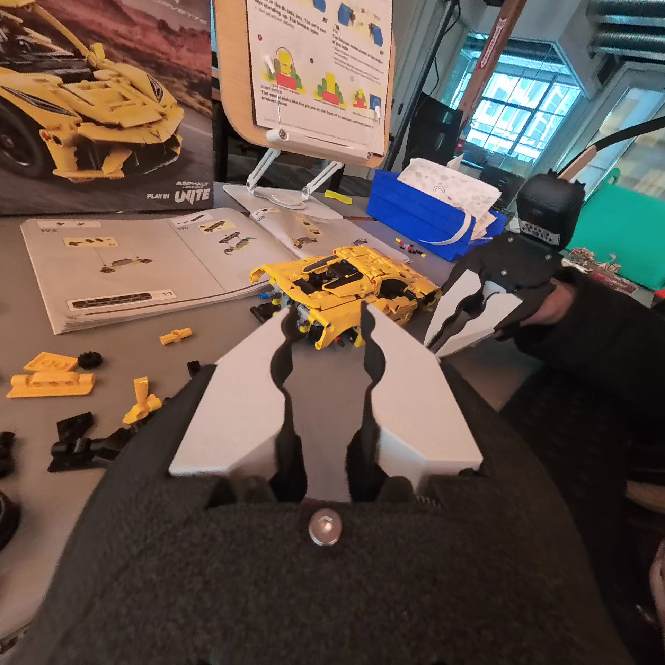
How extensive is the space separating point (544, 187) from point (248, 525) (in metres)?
0.294

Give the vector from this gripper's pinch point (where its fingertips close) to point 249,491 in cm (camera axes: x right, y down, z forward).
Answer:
(-1.7, 4.7, -9.5)

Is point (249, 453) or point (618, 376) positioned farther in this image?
point (618, 376)

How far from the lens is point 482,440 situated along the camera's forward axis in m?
0.069

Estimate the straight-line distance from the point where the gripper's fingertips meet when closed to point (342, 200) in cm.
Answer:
70.0

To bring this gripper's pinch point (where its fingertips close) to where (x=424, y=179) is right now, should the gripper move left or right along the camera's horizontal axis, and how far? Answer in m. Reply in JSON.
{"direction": "right", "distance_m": 0.233}

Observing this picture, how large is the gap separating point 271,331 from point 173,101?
1.367 ft

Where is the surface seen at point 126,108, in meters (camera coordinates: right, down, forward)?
(-0.239, -0.259, 0.323)

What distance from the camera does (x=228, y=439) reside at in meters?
0.069

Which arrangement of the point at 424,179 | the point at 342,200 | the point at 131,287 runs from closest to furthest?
the point at 131,287 < the point at 424,179 < the point at 342,200

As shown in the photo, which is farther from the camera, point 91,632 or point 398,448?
point 398,448

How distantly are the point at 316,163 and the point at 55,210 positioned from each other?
451.9cm

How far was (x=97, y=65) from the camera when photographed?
29.0 centimetres

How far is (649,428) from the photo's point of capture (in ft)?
0.966

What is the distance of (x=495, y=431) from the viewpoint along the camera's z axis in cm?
7.1

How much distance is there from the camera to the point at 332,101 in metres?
0.469

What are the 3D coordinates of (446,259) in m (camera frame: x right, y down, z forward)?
(0.254, -0.162, 0.621)

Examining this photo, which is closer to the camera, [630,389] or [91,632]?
[91,632]

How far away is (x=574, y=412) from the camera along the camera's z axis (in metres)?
0.283

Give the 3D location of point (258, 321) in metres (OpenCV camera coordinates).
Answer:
(-0.077, -0.011, 0.290)

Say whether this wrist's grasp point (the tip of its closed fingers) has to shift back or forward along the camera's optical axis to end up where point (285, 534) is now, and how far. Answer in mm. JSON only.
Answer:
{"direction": "back", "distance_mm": 104}

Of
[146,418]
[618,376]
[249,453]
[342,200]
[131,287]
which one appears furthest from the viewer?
[342,200]

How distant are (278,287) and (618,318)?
0.350m

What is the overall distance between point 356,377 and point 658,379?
0.986 ft

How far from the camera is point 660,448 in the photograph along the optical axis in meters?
0.280

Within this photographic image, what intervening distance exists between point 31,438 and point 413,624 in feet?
0.720

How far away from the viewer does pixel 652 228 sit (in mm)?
1009
